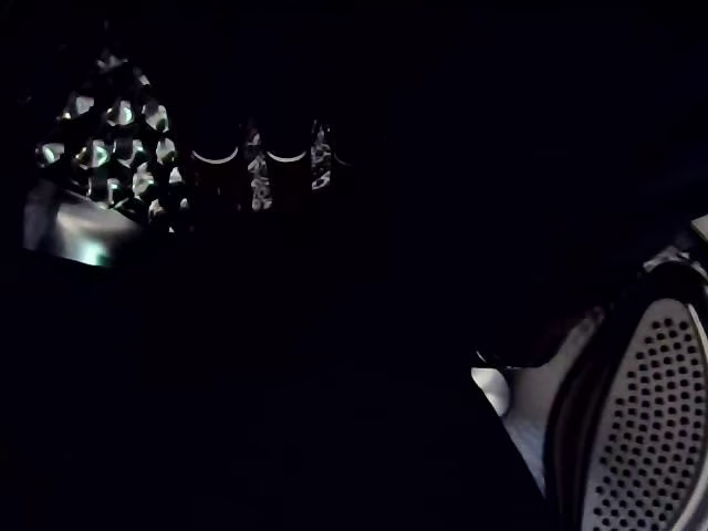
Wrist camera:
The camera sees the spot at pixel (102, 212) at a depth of 8.7 centimetres.
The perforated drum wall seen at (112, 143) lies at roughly 7.3 centimetres from the camera.
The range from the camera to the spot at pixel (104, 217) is 8.7 centimetres.
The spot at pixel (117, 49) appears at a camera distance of 6.2 centimetres.
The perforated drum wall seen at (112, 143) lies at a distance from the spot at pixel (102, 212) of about 2.3 centimetres.
